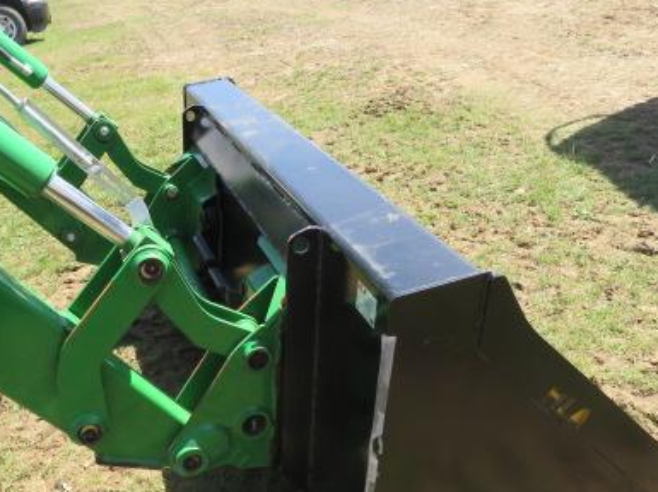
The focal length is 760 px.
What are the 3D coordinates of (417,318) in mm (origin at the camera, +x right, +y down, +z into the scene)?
(205, 168, 1745)

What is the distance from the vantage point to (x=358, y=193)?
2.29 m

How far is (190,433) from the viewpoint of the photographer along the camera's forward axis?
6.70 ft

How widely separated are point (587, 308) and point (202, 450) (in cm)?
195

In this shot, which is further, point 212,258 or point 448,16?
point 448,16

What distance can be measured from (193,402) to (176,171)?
158 cm

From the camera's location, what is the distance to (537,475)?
2.03 meters

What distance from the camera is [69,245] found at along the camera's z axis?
9.78ft

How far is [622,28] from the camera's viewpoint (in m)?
7.89

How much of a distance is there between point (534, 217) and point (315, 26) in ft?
24.9

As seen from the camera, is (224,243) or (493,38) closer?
(224,243)

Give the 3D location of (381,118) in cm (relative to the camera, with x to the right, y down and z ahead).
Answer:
(43, -102, 619)

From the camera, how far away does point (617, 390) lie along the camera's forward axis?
2.82 m

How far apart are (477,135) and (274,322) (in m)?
3.76

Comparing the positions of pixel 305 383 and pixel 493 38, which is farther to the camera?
pixel 493 38

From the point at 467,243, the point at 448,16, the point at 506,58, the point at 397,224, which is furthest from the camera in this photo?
the point at 448,16

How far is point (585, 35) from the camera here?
7888mm

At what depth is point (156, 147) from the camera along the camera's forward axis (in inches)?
247

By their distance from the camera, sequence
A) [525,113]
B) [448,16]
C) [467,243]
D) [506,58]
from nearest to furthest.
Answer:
[467,243], [525,113], [506,58], [448,16]

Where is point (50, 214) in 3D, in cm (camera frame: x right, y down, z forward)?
(-107, -12, 290)

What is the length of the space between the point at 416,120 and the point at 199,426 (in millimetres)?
4329

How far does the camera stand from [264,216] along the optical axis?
8.65ft

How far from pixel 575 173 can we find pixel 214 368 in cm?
314
